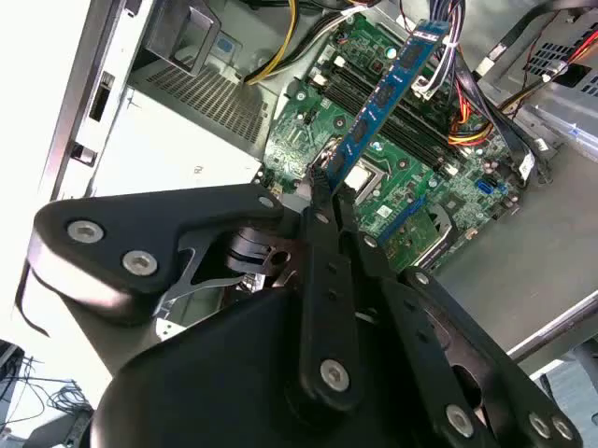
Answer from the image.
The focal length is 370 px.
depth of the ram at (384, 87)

15.6cm

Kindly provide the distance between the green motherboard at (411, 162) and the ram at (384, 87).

21.7cm

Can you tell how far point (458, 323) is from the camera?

10.4cm

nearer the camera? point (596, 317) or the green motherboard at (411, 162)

point (596, 317)

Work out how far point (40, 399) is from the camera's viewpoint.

187.3cm

